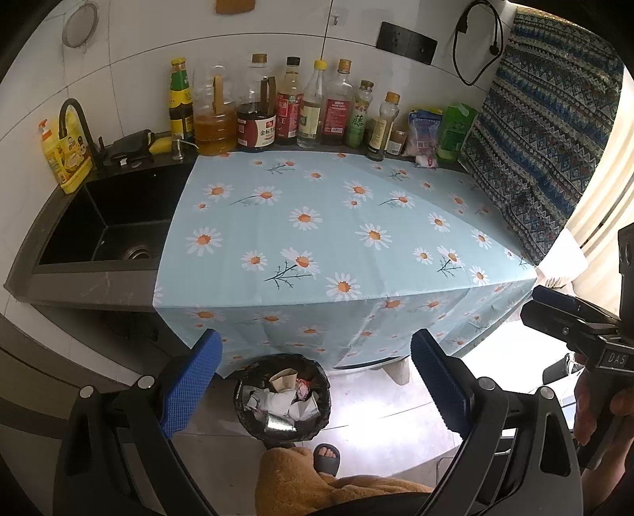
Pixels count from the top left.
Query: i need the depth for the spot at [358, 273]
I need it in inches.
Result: 15.4 inches
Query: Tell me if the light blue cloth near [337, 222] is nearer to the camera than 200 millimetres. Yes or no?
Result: No
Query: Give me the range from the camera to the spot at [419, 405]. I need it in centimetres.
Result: 104.9 centimetres
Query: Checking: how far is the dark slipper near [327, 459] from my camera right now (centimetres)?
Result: 82.5 centimetres
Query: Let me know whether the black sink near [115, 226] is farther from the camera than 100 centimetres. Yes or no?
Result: No
